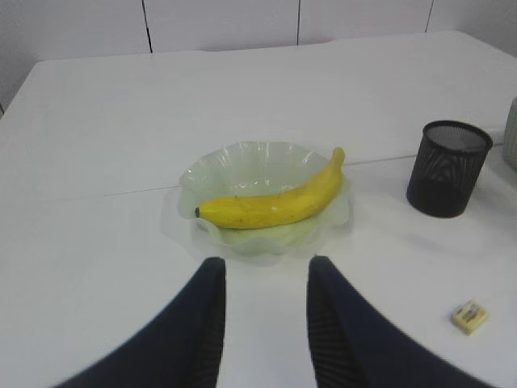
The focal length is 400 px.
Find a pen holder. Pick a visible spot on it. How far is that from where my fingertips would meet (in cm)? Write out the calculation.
Where the fingertips would meet: at (266, 285), depth ≈ 12.0 cm
Pen holder: at (446, 169), depth ≈ 49.6 cm
Ahead = object depth − fingertip depth = 49.6 − 12.0 = 37.6 cm
Right of the fingertips ≈ 23.0 cm
Down from the fingertips ≈ -4.6 cm
Total distance = √(ahead² + right² + down²) = √(37.6² + 23.0² + (-4.6)²) = 44.3 cm
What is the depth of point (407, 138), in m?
0.70
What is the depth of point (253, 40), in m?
1.07
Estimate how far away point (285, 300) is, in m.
0.43
